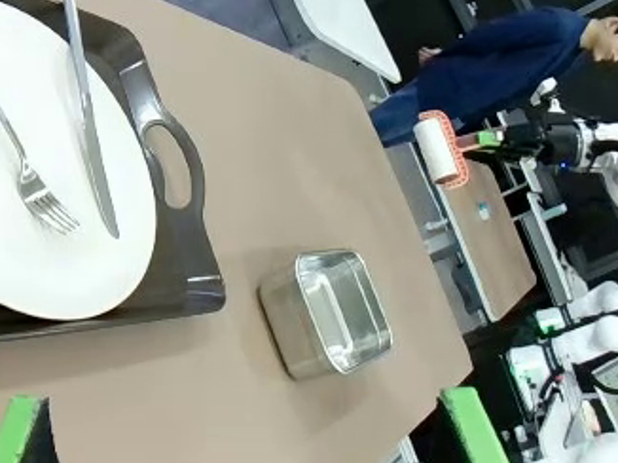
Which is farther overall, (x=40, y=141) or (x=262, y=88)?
(x=262, y=88)

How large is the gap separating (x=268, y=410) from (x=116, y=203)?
0.783ft

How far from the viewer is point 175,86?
715mm

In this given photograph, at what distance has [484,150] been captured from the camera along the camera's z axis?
3.763 feet

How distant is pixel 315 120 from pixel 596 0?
3822mm

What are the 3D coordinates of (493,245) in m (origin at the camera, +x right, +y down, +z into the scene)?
(0.690, 0.054, 2.506)

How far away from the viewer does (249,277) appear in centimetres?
68.4

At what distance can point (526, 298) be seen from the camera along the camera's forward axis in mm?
2883

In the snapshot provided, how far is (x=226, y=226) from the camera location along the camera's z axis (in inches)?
27.10

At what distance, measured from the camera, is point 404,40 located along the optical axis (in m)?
4.769

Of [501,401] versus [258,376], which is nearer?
[258,376]

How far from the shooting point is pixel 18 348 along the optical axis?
1.323 feet

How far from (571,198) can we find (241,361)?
13.092 feet

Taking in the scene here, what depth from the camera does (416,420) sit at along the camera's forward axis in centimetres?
91.6

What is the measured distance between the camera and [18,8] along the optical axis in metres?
0.496

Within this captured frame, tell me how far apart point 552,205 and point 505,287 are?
1.969 metres

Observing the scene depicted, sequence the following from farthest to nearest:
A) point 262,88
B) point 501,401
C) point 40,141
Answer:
point 501,401 → point 262,88 → point 40,141

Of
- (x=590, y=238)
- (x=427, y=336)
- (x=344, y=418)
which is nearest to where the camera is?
(x=344, y=418)

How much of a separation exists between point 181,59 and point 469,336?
5.535ft

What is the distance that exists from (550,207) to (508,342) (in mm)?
2190

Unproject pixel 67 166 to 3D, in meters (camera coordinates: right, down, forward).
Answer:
(-0.180, -0.049, 0.491)

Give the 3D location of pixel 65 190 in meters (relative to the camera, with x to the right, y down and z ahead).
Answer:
(-0.177, -0.030, 0.479)
